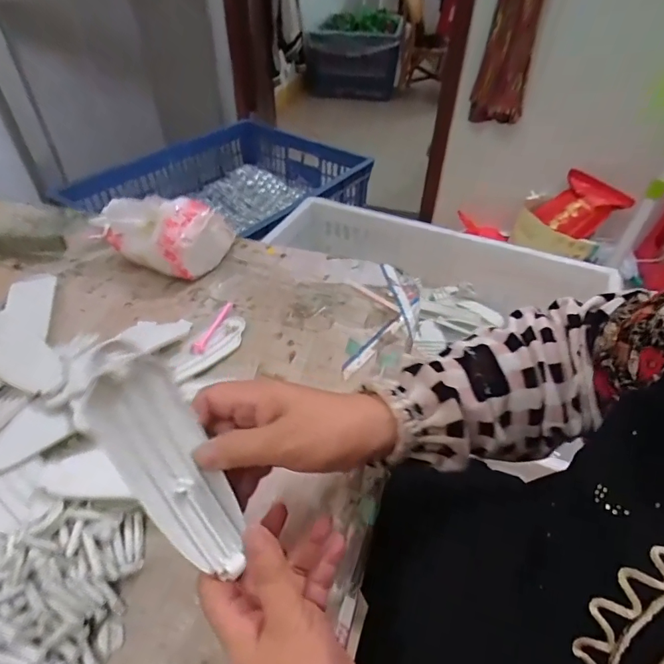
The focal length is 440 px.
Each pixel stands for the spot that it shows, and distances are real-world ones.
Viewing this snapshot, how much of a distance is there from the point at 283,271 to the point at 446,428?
383 millimetres

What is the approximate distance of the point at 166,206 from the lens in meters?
0.573

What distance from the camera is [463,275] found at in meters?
1.148

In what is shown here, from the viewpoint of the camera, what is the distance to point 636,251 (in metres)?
1.840

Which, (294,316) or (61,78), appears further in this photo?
(61,78)

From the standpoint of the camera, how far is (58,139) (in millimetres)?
1824

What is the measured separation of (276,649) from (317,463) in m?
0.095

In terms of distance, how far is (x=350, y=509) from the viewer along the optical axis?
1.227 feet

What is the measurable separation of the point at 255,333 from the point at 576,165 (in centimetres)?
216.0

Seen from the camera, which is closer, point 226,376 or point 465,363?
point 465,363

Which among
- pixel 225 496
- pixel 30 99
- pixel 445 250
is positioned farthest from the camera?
pixel 30 99

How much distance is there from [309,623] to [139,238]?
20.08 inches

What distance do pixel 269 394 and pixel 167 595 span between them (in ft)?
0.588

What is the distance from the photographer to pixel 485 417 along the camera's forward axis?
1.023 feet

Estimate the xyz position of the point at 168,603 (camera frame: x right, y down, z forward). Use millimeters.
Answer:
(-119, 198, 321)

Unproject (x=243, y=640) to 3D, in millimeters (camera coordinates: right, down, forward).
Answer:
(-47, 165, 235)

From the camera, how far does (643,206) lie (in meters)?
1.597

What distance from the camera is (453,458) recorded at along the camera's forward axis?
1.036ft

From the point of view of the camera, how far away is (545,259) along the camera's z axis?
3.733 feet

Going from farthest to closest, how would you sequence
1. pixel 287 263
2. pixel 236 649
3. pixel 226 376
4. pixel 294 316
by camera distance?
pixel 287 263
pixel 294 316
pixel 226 376
pixel 236 649

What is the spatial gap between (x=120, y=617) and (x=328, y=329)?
1.091 ft

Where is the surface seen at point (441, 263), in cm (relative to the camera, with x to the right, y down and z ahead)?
(29.0, -18.1, 115.9)

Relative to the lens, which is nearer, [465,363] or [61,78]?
[465,363]
